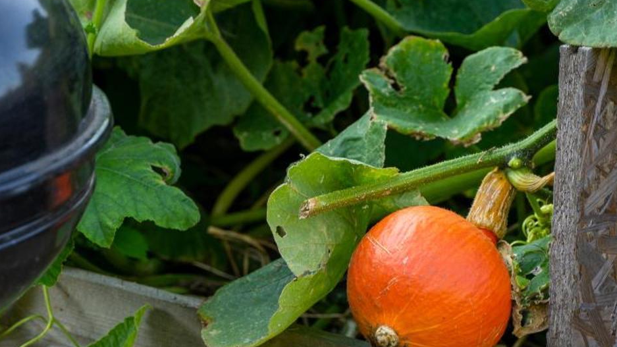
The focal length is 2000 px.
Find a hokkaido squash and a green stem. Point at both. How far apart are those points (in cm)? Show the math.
Hokkaido squash: pixel (434, 282), depth ≈ 198.2 cm
Green stem: pixel (434, 174), depth ≈ 207.9 cm
Offset across the image ≈ 10.9 cm
Depth offset = 207.9 − 198.2 = 9.7 cm
Distance = √(offset across the image² + depth offset²) = √(10.9² + 9.7²) = 14.6 cm
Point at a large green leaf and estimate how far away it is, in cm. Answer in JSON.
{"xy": [300, 243], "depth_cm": 204.8}
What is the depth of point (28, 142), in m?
1.65
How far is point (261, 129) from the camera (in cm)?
246.4
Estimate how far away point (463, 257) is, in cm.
199.5
